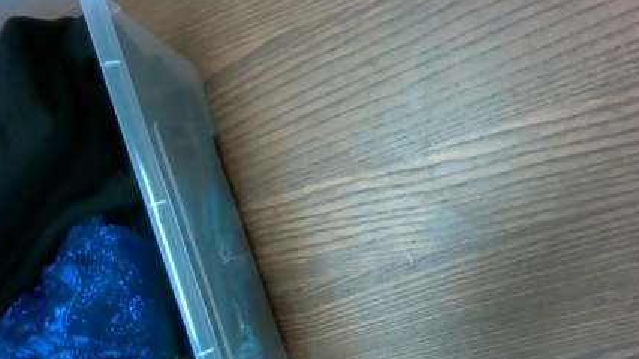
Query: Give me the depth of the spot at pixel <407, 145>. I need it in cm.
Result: 35.3 centimetres
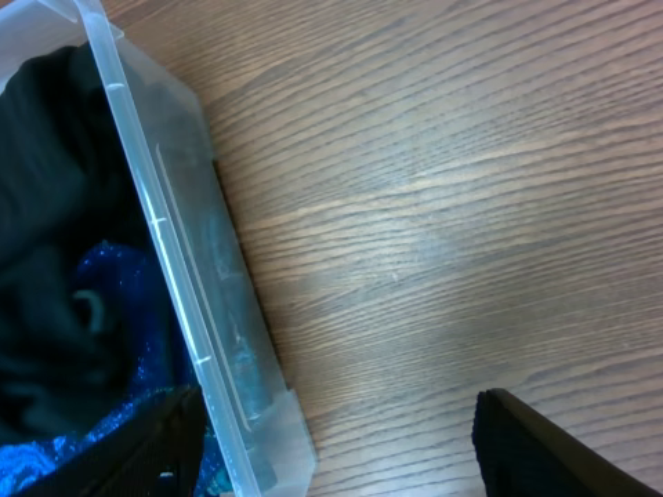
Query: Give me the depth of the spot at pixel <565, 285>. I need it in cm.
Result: 32.0 centimetres
